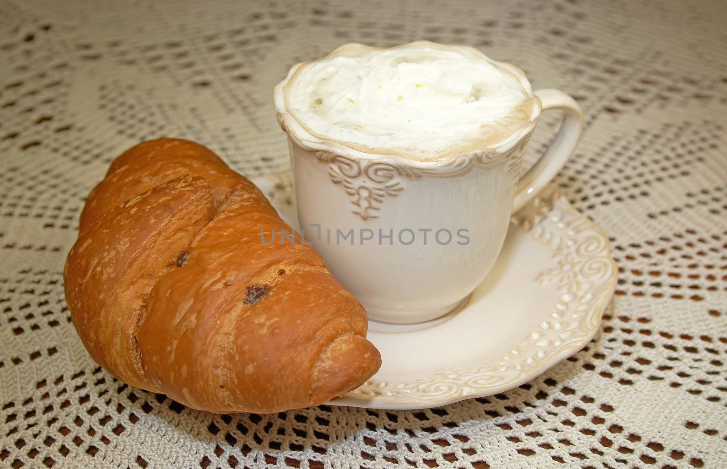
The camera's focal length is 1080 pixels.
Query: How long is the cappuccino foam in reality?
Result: 87 mm
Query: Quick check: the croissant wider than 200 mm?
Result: No
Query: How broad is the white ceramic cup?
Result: 98 mm
